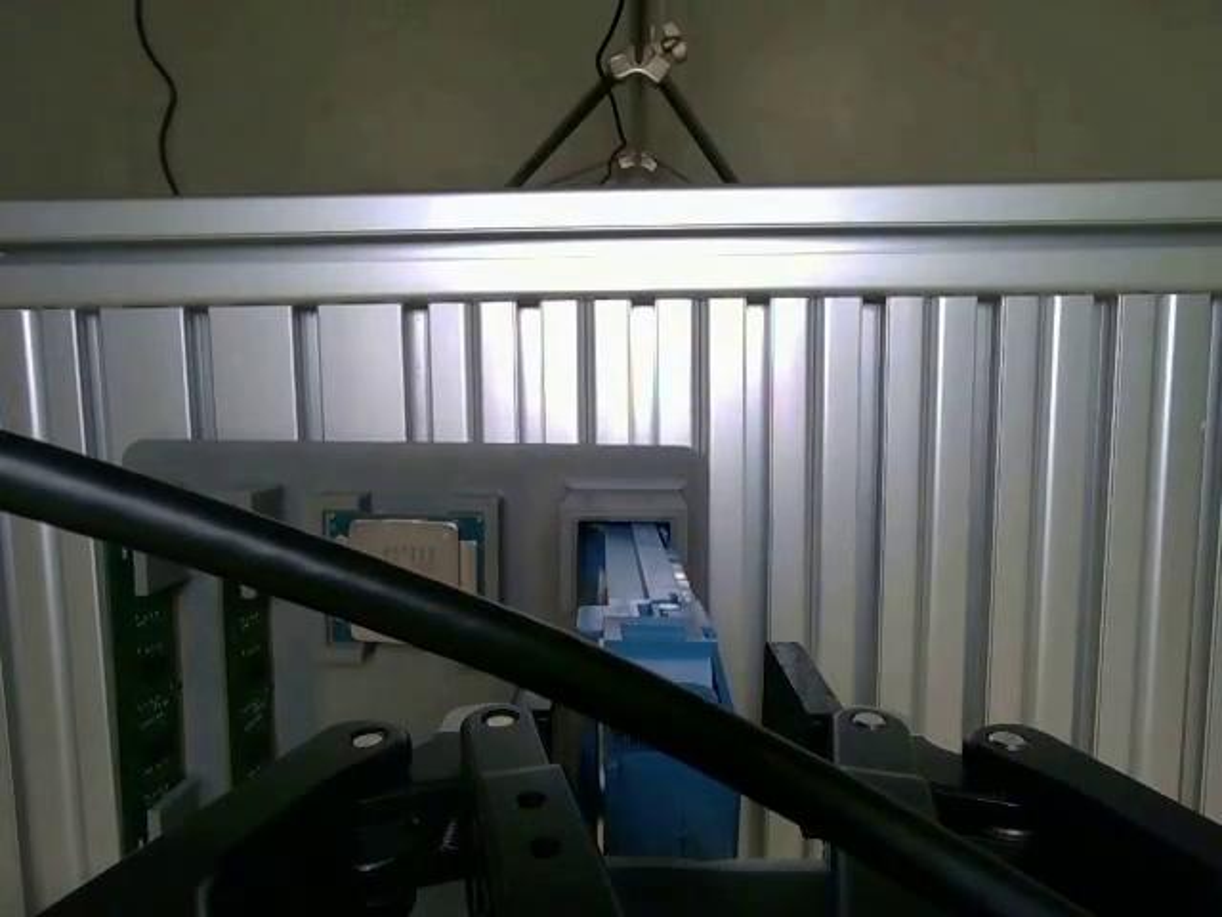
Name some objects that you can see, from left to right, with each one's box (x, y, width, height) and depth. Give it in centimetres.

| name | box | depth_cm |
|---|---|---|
| green RAM module | [105, 544, 80, 308] | 25.3 |
| green RAM module | [221, 581, 54, 204] | 25.3 |
| computer CPU chip | [325, 510, 158, 134] | 24.8 |
| black tripod stand | [508, 0, 231, 187] | 69.6 |

